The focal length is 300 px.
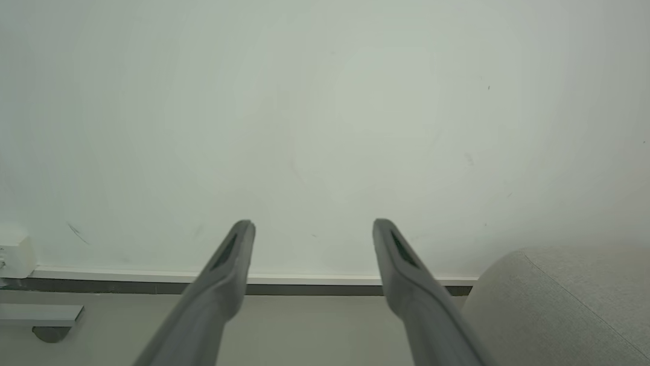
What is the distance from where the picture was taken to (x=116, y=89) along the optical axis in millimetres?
527

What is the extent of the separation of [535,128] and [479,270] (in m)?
0.428

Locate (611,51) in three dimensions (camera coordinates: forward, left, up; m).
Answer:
(0.688, -0.649, 0.299)

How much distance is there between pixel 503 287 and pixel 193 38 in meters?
0.739

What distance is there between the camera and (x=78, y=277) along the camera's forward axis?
0.632 metres

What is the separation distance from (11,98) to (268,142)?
48.2 cm

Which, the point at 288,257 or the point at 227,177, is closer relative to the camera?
the point at 227,177

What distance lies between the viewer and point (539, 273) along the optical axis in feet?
1.724

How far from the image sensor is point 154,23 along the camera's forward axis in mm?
503

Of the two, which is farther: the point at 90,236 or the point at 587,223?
the point at 587,223

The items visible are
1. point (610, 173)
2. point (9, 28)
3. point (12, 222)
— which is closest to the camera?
point (9, 28)

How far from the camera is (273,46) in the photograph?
0.556 m

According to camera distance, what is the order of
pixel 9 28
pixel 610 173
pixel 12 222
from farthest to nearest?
pixel 610 173 → pixel 12 222 → pixel 9 28

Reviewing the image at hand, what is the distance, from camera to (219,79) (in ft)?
1.830

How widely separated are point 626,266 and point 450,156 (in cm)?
37.7

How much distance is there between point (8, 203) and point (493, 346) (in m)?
1.036

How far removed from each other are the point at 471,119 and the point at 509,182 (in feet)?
0.732

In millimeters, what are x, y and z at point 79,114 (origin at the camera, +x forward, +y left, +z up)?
(528, 465, 132)

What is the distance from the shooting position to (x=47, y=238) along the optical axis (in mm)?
600

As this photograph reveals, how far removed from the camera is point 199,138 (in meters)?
0.590

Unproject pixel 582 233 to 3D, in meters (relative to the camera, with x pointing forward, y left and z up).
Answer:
(0.915, -0.795, -0.155)

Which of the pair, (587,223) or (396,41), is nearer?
(396,41)

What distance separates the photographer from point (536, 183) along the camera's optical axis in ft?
2.633
